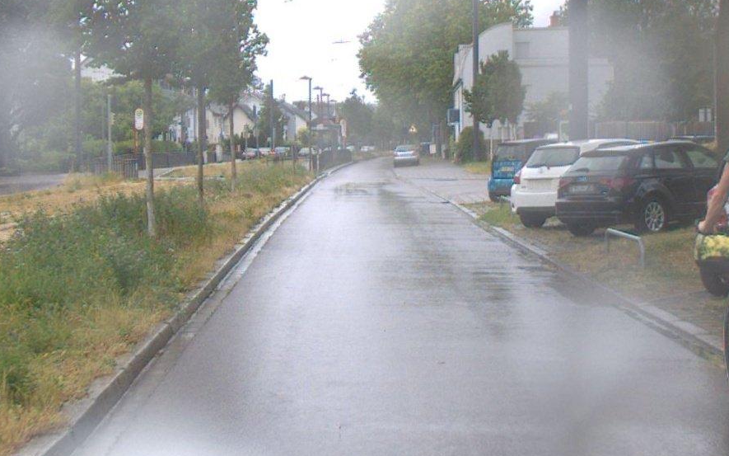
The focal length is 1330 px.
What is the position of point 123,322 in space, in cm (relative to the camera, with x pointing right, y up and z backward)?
(-177, -65, -984)

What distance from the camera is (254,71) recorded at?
30569 mm

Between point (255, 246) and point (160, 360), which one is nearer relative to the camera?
point (160, 360)

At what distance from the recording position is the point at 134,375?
8.57 m

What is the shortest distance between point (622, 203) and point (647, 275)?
234 inches

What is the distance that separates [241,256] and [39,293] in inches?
299

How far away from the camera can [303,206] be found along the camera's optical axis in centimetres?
3352

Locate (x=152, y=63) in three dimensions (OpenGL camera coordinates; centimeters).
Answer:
(-276, 203, -1722)

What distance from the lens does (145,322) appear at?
408 inches

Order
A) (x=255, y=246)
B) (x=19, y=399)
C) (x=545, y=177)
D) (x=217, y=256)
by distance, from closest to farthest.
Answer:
(x=19, y=399)
(x=217, y=256)
(x=255, y=246)
(x=545, y=177)

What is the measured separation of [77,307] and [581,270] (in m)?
7.90

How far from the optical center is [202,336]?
35.2 ft

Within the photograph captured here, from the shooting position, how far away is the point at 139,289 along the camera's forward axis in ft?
38.3

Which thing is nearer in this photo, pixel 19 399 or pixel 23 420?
pixel 23 420

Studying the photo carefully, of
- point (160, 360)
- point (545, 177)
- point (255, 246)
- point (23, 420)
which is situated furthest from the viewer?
point (545, 177)

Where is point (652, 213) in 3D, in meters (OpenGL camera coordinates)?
(4.58, 0.22, -21.15)

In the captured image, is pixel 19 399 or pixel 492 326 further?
pixel 492 326

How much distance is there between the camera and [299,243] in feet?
68.9

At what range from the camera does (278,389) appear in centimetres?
836

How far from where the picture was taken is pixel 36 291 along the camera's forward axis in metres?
10.2

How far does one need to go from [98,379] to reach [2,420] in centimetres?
141

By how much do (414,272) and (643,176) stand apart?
20.0ft

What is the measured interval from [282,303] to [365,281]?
2.48m
